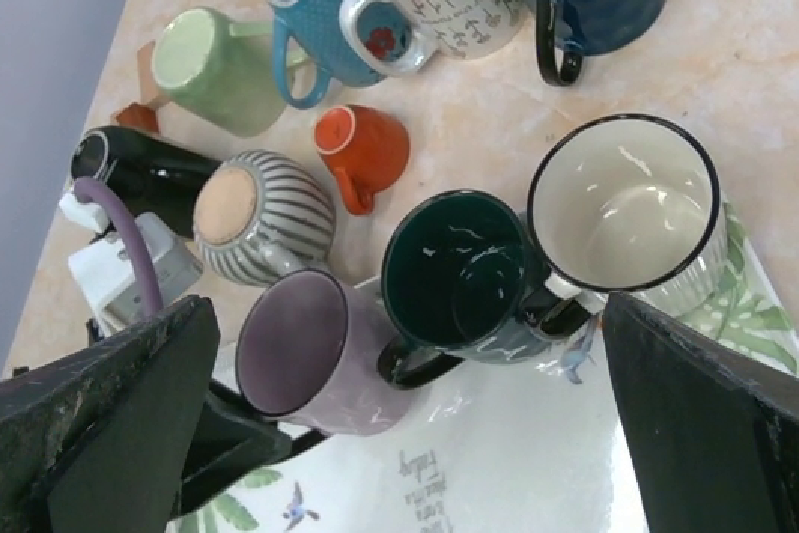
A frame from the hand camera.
How wide is the orange cup located at column 361, row 137 from the gripper's point of view?
6.6 cm

Which is closer: the orange cup located at column 361, row 137, the leaf-print tray located at column 489, row 488?
The leaf-print tray

Need depth of the green mug located at column 211, row 59 from the camera.
50.7 cm

